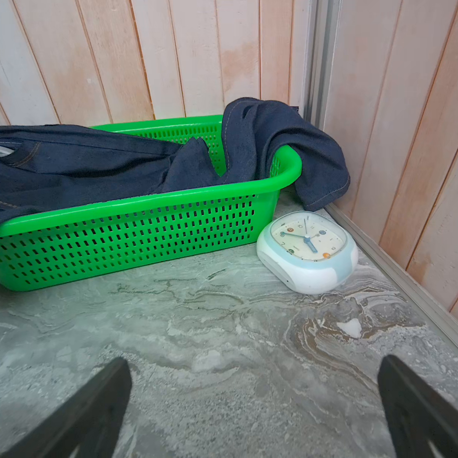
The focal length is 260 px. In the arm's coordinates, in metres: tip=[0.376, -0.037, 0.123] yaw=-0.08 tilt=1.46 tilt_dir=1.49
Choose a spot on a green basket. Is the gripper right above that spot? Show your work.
Green basket: at (47, 249)
Spot straight below the gripper: below the picture
Error right in the picture ≈ -0.187 m
Error up in the picture ≈ 0.137 m
Picture right, in the arm's axes = (cos(yaw), sin(yaw)) = (cos(-0.08), sin(-0.08)) = (0.997, -0.080)
Picture up, in the arm's axes = (-sin(yaw), cos(yaw)) = (0.080, 0.997)
Move = error right × picture right + error up × picture up = -0.187 × (0.997, -0.080) + 0.137 × (0.080, 0.997) = (-0.175, 0.152) m
New position = tip + move = (0.376, -0.037) + (-0.175, 0.152) = (0.201, 0.115) m
Length of the move = √((-0.175)² + 0.152²) = 0.232 m
Lined up (within 0.02 m)? 0.232 ≥ 0.02, so no
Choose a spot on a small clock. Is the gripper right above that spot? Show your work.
Small clock: at (306, 249)
Spot straight below the gripper: below the picture
Error right in the picture ≈ 0.058 m
Error up in the picture ≈ 0.163 m
Picture right, in the arm's axes = (cos(yaw), sin(yaw)) = (cos(-0.08), sin(-0.08)) = (0.997, -0.080)
Picture up, in the arm's axes = (-sin(yaw), cos(yaw)) = (0.080, 0.997)
Move = error right × picture right + error up × picture up = 0.058 × (0.997, -0.080) + 0.163 × (0.080, 0.997) = (0.071, 0.158) m
New position = tip + move = (0.376, -0.037) + (0.071, 0.158) = (0.447, 0.121) m
Length of the move = √(0.071² + 0.158²) = 0.173 m
Lined up (within 0.02 m)? 0.173 ≥ 0.02, so no
